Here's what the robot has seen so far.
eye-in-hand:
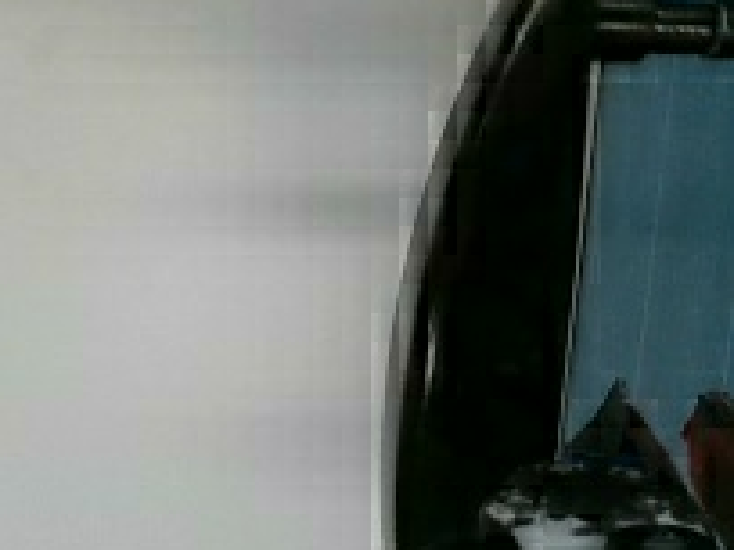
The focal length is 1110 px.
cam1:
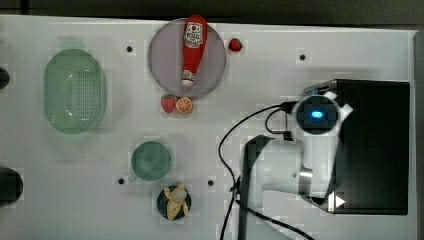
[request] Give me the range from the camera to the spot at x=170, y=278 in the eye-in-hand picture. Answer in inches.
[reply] 17.2
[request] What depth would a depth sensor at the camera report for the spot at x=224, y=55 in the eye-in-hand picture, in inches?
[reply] 16.6
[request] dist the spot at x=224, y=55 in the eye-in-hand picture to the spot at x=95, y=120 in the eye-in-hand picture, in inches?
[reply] 2.1
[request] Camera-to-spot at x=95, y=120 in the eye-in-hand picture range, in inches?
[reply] 16.8
